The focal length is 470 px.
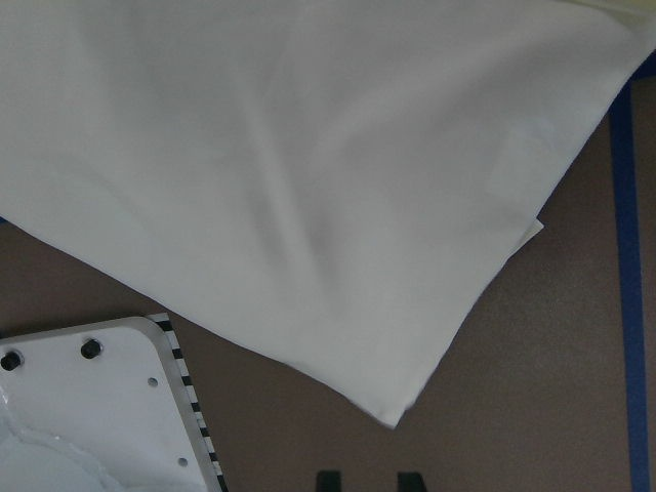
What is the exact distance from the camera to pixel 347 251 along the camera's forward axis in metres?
0.249

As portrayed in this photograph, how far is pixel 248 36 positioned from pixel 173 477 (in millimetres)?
265

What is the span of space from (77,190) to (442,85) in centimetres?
20.3

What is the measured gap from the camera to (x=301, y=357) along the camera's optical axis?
0.267 m

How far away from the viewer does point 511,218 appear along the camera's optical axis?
0.233 meters

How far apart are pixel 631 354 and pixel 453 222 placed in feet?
0.394

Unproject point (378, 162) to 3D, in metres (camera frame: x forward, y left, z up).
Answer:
(0.237, -0.025, 0.041)

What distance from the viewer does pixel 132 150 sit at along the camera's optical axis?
0.254 metres

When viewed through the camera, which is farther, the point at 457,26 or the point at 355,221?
the point at 355,221

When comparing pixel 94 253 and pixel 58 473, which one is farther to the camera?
pixel 58 473

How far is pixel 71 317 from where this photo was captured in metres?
0.289

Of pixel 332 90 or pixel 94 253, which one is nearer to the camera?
pixel 332 90

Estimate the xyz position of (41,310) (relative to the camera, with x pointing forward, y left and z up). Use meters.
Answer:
(0.291, 0.177, -0.040)

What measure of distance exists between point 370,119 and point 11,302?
24.6 centimetres

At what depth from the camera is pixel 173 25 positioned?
235 mm

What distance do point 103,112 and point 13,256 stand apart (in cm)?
10.9

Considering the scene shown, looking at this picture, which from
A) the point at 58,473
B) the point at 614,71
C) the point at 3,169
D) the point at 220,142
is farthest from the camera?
the point at 58,473

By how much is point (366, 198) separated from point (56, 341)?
0.669ft

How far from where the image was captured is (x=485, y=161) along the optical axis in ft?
0.747

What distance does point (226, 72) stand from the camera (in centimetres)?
23.7

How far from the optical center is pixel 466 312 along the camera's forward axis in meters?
0.250

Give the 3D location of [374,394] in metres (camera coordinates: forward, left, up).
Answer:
(0.267, -0.026, -0.084)

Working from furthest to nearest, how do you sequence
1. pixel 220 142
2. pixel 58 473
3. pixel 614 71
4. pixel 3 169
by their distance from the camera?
1. pixel 58 473
2. pixel 3 169
3. pixel 220 142
4. pixel 614 71
